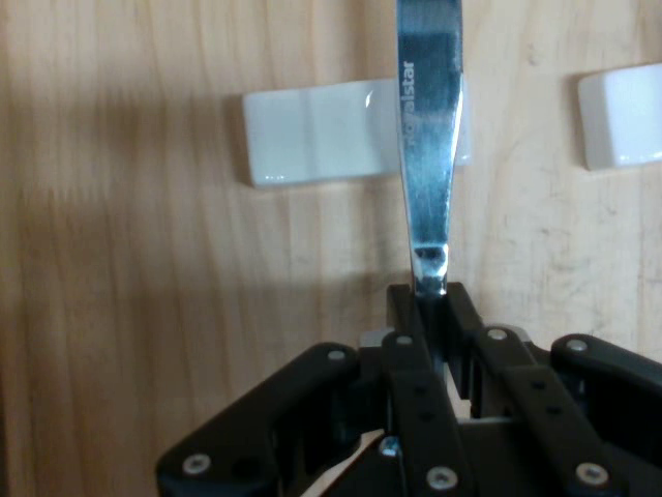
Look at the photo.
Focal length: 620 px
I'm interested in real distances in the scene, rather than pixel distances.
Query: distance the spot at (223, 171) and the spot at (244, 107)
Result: 2.6 cm
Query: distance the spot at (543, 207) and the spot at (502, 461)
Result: 13.2 cm
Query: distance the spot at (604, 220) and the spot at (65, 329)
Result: 19.2 cm
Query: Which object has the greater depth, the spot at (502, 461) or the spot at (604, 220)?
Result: the spot at (604, 220)
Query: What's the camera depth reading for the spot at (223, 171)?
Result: 21.7 cm
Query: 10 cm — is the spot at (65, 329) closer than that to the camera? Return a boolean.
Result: false
